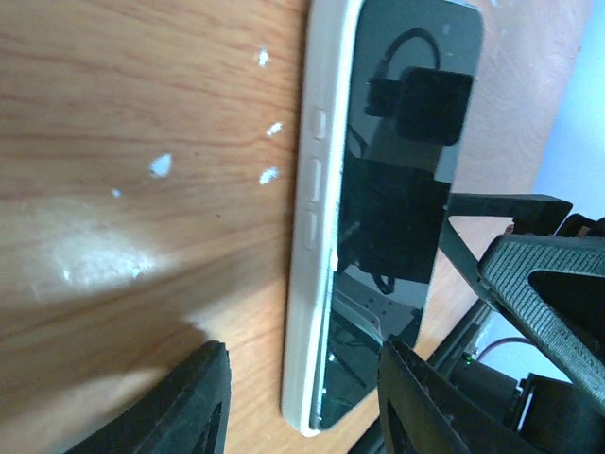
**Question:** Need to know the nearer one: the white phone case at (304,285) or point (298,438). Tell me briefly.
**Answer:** The white phone case at (304,285) is nearer.

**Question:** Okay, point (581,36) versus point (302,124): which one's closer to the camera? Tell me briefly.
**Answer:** Going with point (302,124).

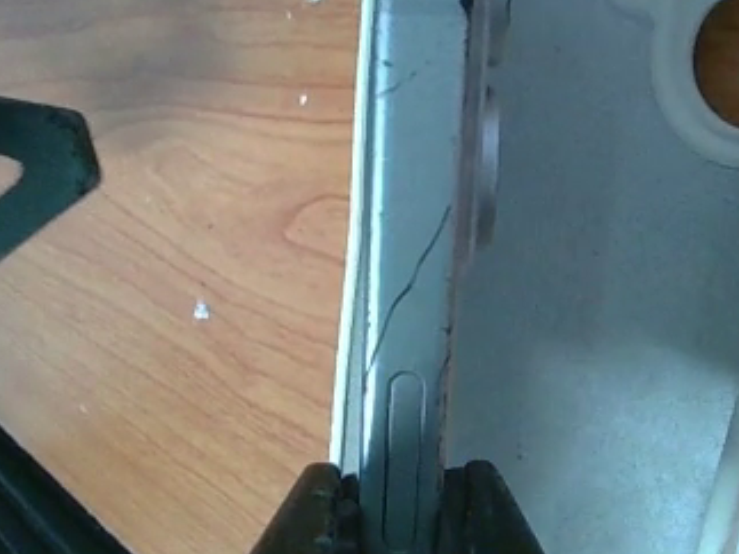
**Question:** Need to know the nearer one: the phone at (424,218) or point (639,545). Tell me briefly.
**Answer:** The phone at (424,218) is nearer.

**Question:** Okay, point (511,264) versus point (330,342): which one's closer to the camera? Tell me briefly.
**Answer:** Going with point (511,264).

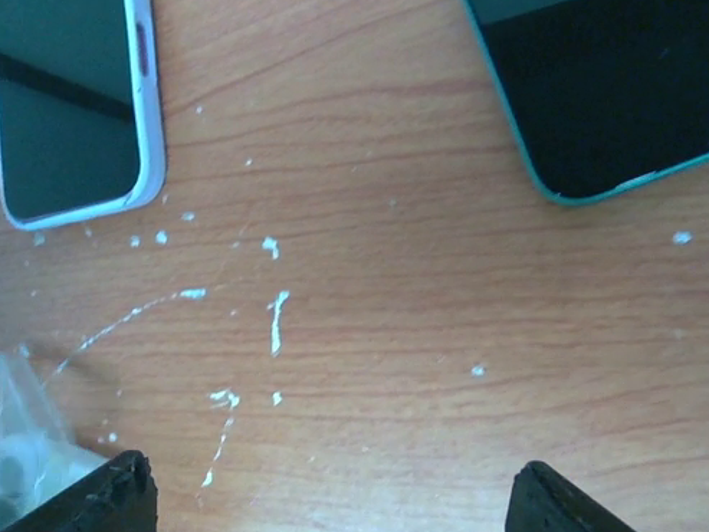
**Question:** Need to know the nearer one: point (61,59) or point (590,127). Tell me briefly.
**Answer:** Point (590,127) is nearer.

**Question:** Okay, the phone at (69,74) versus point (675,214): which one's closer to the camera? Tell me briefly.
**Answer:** Going with point (675,214).

